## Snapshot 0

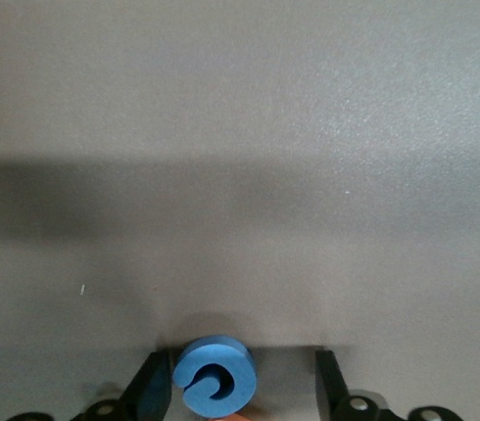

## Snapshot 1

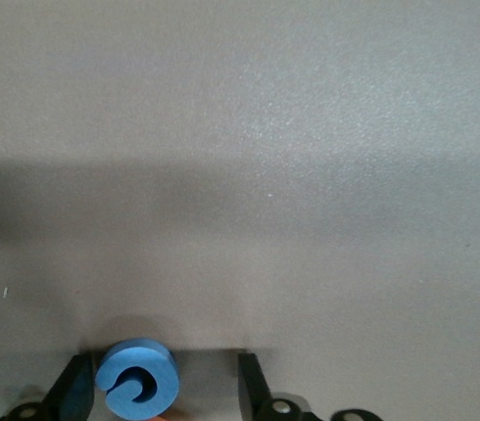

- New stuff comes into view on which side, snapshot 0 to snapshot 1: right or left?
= right
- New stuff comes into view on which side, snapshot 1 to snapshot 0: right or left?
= left
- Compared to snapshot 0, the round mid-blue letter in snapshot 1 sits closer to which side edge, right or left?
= left
